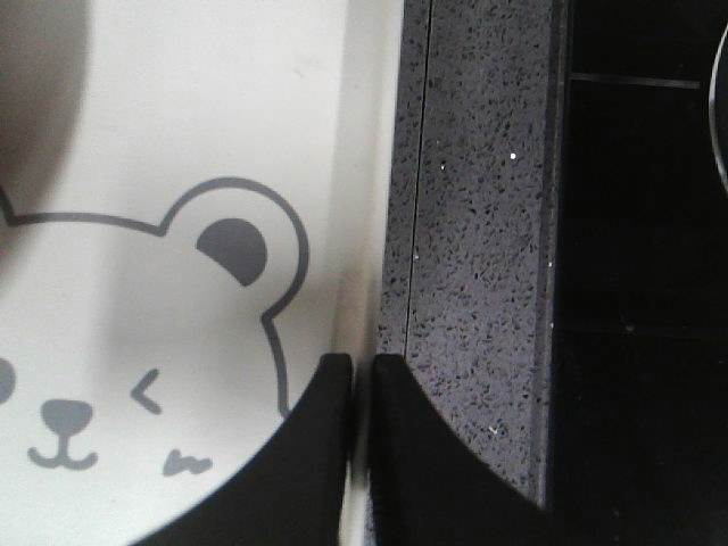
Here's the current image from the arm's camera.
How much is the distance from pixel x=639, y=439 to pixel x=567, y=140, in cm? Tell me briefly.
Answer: Best guess: 12.5 cm.
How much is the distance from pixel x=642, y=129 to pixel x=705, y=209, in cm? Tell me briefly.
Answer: Best guess: 4.2 cm.
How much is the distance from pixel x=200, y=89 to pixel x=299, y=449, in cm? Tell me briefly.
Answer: Best guess: 9.7 cm.
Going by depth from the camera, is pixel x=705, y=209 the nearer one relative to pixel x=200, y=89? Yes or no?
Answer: no
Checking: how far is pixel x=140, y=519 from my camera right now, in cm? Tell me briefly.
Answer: 13.3 cm from the camera.
